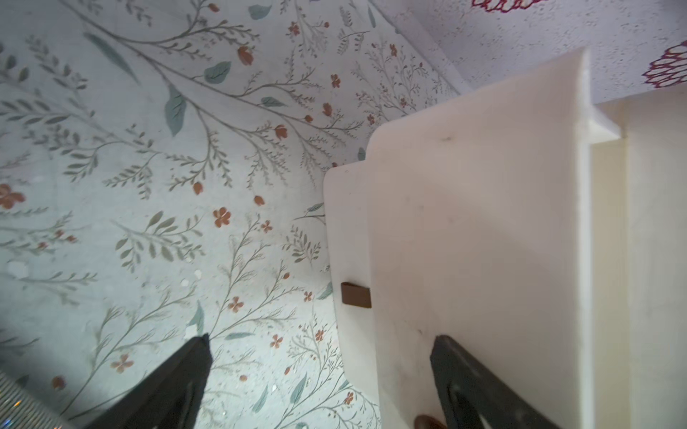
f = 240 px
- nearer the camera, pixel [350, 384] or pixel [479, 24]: pixel [350, 384]
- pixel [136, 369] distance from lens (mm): 183
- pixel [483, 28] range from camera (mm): 395
